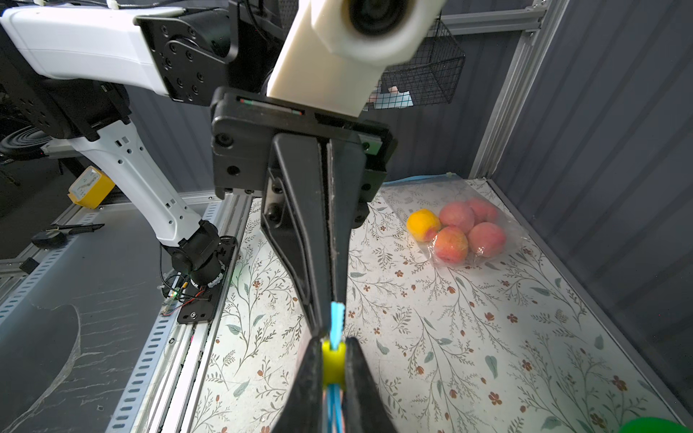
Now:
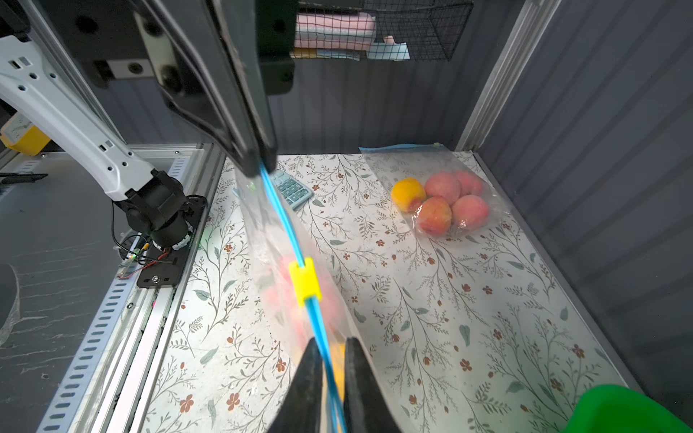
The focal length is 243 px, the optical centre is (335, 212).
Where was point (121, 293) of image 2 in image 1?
[164, 329]
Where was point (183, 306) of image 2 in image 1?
[217, 341]
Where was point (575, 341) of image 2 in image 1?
[614, 372]
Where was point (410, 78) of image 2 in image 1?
[417, 119]
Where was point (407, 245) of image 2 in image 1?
[426, 274]
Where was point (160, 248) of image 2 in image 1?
[197, 286]
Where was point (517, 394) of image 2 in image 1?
[554, 430]
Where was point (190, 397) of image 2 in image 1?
[224, 430]
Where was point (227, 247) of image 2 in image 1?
[256, 283]
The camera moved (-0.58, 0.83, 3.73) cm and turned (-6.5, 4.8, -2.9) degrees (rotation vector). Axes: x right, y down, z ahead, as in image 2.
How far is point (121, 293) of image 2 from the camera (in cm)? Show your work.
Same point in image 1: (164, 329)
Lens distortion: small, but non-square pixels can throw off triangulation
Estimated depth: about 42.8 cm
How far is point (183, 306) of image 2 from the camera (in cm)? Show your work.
Same point in image 1: (217, 341)
Lens distortion: small, but non-square pixels can throw off triangulation
Estimated depth: about 42.0 cm
